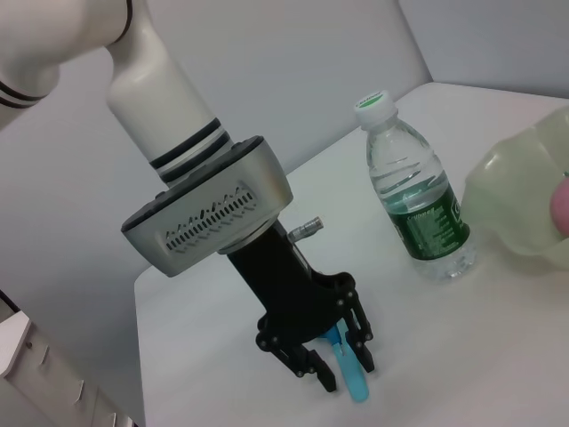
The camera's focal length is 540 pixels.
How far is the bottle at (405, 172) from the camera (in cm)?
47.8
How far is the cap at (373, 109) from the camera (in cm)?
41.5
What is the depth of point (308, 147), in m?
0.901
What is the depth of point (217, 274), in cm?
72.6
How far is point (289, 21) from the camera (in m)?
0.820
